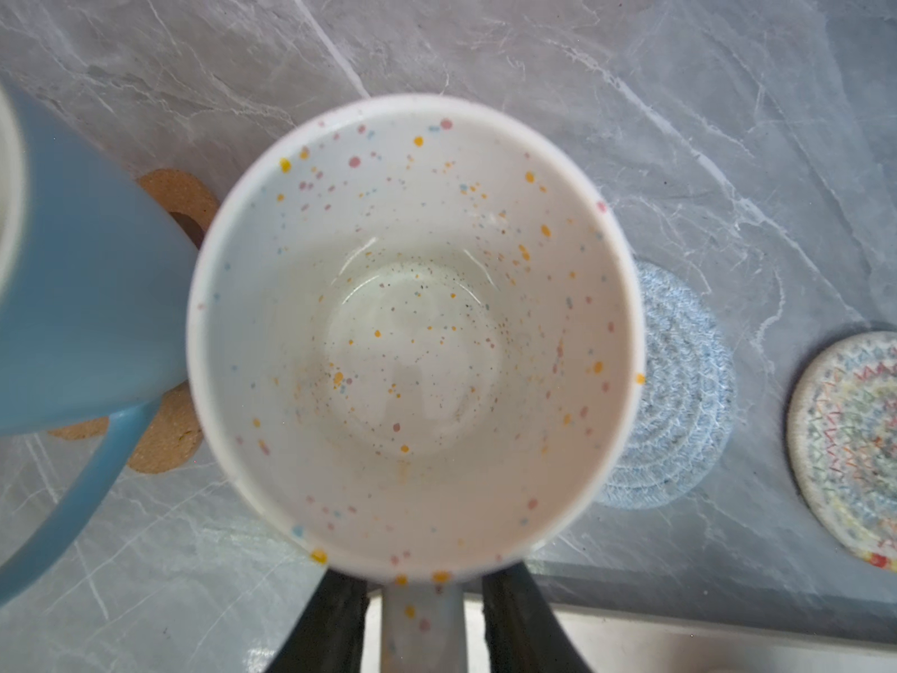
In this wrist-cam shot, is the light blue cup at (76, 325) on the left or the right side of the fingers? left
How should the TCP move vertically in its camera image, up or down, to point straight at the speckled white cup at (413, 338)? up
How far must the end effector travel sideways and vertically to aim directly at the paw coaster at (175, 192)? 4.6 inches left, 2.4 inches up
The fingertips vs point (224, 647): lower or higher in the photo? higher
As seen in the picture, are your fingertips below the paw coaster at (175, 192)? yes
